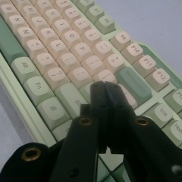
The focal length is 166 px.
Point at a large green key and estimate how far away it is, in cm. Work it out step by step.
Pixel: (133, 86)
Edge pixels: (121, 69), (146, 100)
Size in pixels = sqrt((146 - 121)^2 + (100 - 69)^2) = 40 px
True size ≈ 3.6 cm
Depth = focal length * true size / size in pixels = 166 * 3.6 / 40 = 14.9 cm
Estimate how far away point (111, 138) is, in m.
0.081
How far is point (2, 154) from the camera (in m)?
0.127
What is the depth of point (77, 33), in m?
0.175
